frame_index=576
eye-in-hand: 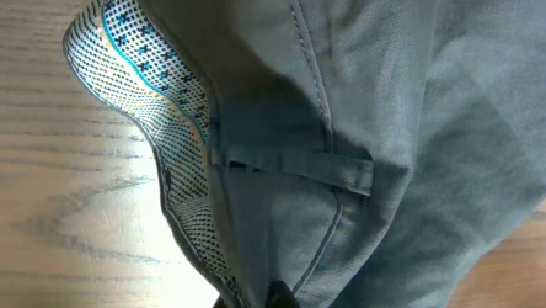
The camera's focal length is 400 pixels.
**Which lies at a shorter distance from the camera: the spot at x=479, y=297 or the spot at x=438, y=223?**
the spot at x=438, y=223

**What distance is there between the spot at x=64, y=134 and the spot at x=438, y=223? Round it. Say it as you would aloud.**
twenty-one centimetres

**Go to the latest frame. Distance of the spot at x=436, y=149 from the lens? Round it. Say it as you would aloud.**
twenty-three centimetres

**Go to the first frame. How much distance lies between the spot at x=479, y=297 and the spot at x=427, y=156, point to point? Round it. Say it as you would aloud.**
eighteen centimetres

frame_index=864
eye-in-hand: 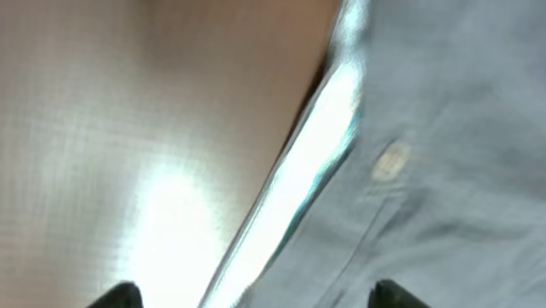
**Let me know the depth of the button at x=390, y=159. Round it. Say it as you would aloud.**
twenty-one centimetres

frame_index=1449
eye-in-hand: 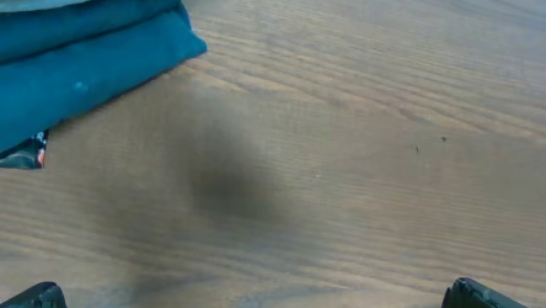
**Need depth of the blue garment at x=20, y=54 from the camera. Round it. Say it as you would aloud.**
twenty-seven centimetres

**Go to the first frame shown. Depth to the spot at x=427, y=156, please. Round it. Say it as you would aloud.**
twenty-three centimetres

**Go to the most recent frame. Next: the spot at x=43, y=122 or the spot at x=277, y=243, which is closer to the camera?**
the spot at x=43, y=122

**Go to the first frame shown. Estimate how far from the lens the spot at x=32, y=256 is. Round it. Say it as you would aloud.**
twenty-one centimetres

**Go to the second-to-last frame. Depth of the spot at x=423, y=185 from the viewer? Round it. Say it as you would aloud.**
twenty-two centimetres

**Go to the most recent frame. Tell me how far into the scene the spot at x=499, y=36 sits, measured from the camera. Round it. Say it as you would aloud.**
fifty-three centimetres

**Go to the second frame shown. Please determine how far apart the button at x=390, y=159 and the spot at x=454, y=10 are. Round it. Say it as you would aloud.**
eight centimetres

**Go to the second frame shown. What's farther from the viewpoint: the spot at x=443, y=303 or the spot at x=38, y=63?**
the spot at x=443, y=303

